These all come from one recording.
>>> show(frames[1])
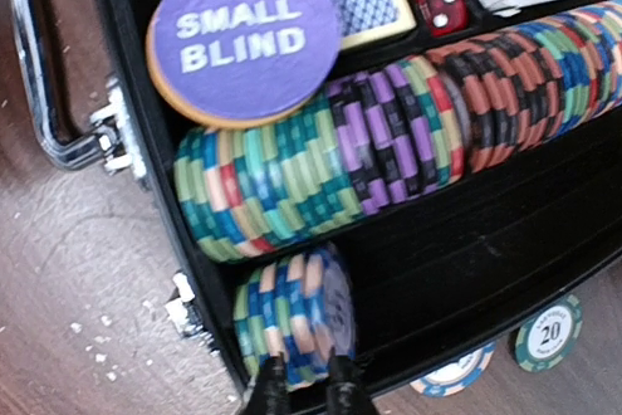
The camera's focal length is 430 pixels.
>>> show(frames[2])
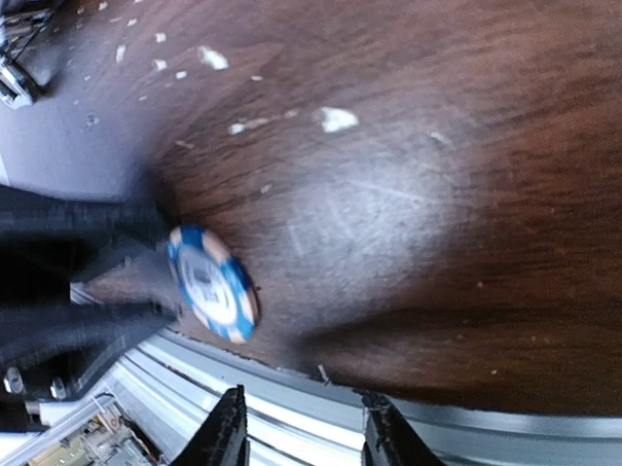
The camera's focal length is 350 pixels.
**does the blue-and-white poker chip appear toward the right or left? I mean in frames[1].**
Right

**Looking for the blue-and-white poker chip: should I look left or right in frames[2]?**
Left

